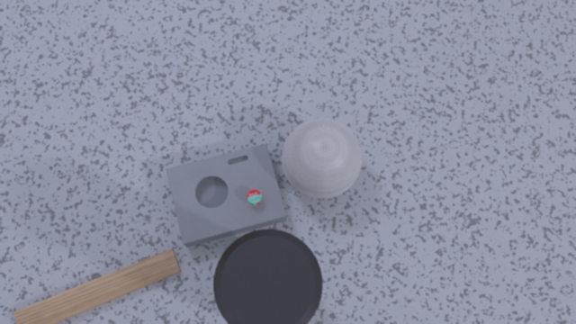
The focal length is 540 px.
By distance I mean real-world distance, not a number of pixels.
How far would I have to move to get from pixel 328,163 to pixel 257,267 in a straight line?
4.6 inches
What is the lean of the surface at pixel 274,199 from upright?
90°
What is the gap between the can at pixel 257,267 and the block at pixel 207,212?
0.8 inches
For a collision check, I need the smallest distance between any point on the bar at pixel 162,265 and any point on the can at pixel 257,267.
1.5 inches
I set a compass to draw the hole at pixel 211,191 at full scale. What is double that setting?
0.9 inches
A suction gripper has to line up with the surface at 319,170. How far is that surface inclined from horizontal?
34°
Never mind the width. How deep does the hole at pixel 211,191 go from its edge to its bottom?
0.4 inches
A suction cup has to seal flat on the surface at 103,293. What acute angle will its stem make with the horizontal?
90°
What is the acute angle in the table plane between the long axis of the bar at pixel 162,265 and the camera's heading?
63°
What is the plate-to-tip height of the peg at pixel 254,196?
0.3 inches
